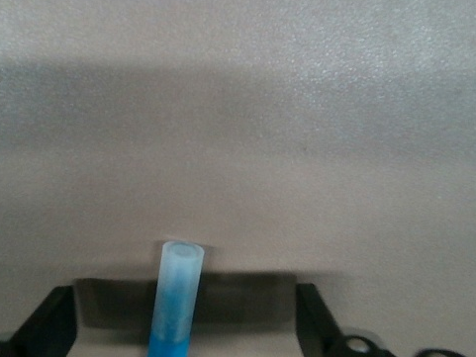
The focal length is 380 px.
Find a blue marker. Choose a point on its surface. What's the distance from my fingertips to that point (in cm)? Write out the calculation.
Where the fingertips would meet: at (185, 292), depth ≈ 16.4 cm
Blue marker: at (174, 310), depth ≈ 13.9 cm
Ahead = object depth − fingertip depth = 13.9 − 16.4 = -2.5 cm
Right of the fingertips ≈ -0.2 cm
Down from the fingertips ≈ -0.2 cm
Straight-line distance = √(ahead² + right² + down²) = √((-2.5)² + (-0.2)² + (-0.2)²) = 2.5 cm
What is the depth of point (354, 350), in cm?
10.2
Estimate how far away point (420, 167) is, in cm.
13.7
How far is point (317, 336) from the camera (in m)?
0.12
